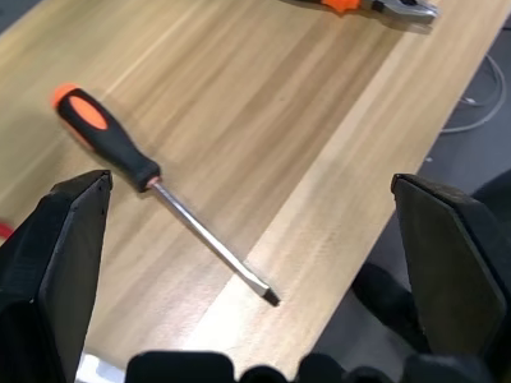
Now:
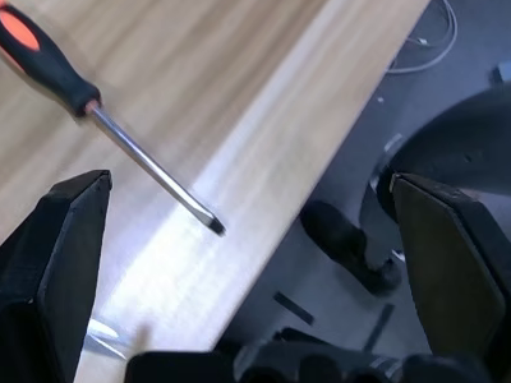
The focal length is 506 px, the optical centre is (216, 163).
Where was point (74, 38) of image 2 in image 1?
[136, 118]
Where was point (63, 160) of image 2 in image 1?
[125, 231]
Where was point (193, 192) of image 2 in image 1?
[248, 263]
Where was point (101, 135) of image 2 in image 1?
[161, 209]
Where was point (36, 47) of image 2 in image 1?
[102, 127]
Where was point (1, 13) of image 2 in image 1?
[72, 97]
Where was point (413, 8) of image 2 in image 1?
[458, 81]
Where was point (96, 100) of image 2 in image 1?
[157, 176]
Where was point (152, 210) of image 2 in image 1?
[209, 281]
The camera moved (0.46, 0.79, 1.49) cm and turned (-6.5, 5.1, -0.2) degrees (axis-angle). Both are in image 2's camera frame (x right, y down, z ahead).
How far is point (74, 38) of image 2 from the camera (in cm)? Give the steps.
Match in image 1: (136, 118)
Lens distortion: small
With the camera's turn undone = (136, 118) rotated by (6.5, -5.1, 0.2) degrees = (87, 57)
Disparity in y = 57 - 38 = 19 px
Pixels from centre = 57 - 163 = -106 px
Depth = (focal length * move down - pixels from centre * move ahead) / disparity = (506 * 0.79 - (-106) * 1.49) / 19 = (399.74 - (-157.94)) / 19 = 557.68 / 19 = 29.4 cm
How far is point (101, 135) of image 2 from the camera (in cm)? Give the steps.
Match in image 1: (161, 209)
Lens distortion: small
With the camera's turn undone = (161, 209) rotated by (6.5, -5.1, 0.2) degrees = (115, 151)
Disparity in y = 151 - 135 = 16 px
Pixels from centre = 151 - 163 = -12 px
Depth = (focal length * move down - pixels from centre * move ahead) / disparity = (506 * 0.79 - (-12) * 1.49) / 16 = (399.74 - (-17.88)) / 16 = 417.62 / 16 = 26.1 cm
